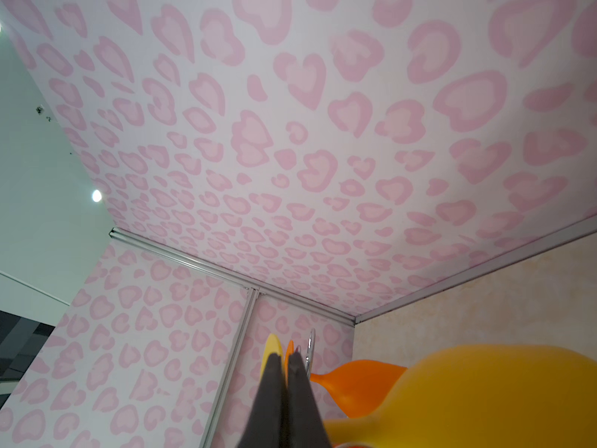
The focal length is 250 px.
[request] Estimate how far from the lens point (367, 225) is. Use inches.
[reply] 21.2 in or so.
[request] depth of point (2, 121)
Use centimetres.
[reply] Somewhere near 133.9 cm.
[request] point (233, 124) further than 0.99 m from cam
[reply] no
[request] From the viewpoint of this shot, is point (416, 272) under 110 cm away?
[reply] yes
